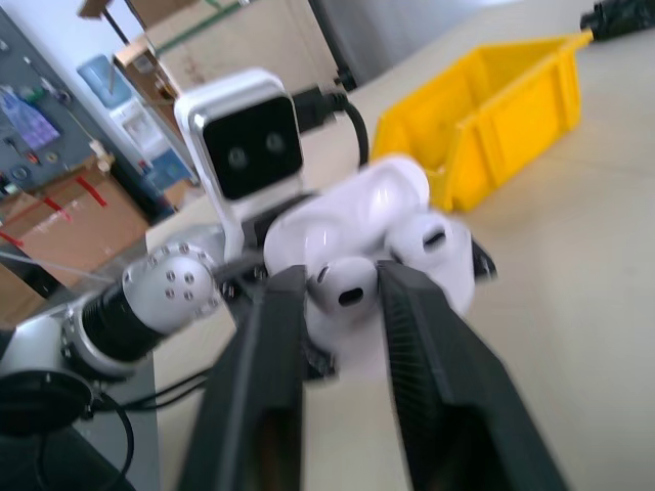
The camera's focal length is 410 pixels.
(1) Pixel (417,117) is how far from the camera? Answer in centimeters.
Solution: Approximately 39.9 centimeters.
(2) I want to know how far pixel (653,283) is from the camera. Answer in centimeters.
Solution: 21.5 centimeters or so.
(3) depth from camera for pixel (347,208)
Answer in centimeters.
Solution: That's 11.9 centimeters.
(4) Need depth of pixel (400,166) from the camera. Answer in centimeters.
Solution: 11.9 centimeters.
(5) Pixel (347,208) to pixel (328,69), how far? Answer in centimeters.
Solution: roughly 96.7 centimeters
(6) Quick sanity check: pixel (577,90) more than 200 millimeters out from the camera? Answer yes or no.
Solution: yes
